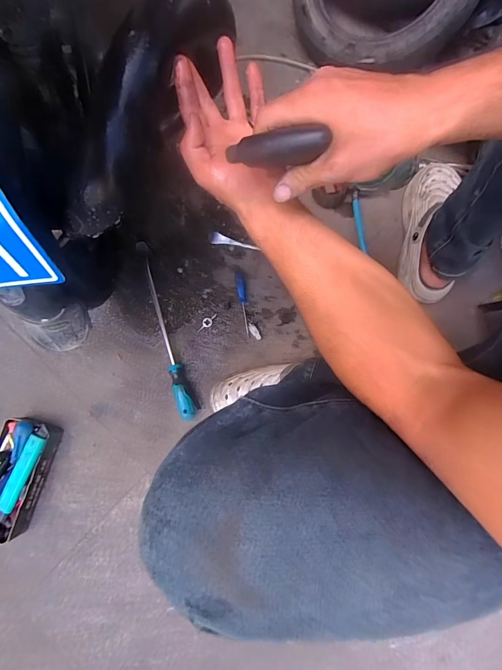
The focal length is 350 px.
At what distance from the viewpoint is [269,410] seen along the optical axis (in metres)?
0.25

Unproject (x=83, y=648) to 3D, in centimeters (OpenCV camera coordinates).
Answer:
(-27.9, 52.2, 58.4)

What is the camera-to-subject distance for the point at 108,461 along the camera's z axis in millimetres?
642

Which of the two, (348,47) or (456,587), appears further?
(348,47)

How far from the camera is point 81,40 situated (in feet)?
1.84

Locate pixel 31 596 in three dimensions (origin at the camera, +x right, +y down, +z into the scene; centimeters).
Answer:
(-37.0, 44.2, 59.3)

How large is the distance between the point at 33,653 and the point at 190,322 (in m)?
0.61

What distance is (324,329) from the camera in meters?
0.31

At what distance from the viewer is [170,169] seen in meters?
0.74

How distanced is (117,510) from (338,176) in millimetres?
635

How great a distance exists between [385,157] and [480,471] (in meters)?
0.23

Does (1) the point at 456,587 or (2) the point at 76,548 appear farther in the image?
(2) the point at 76,548

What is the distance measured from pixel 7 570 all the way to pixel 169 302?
0.54m

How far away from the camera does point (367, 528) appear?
19.8 centimetres

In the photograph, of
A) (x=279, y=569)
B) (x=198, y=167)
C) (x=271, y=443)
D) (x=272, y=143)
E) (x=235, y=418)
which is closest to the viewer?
(x=279, y=569)

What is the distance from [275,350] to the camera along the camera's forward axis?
0.69 meters

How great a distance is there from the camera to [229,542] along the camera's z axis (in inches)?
7.01

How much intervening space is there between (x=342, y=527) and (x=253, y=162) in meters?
0.27

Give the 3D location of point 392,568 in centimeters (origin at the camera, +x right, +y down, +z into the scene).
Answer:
(8.2, 13.4, 20.2)

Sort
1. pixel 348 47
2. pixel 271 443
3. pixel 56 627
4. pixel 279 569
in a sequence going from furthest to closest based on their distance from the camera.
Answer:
1. pixel 348 47
2. pixel 56 627
3. pixel 271 443
4. pixel 279 569

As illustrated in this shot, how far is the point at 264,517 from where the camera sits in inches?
7.23

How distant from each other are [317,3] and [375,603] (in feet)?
3.25

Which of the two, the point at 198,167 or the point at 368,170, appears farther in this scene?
the point at 198,167
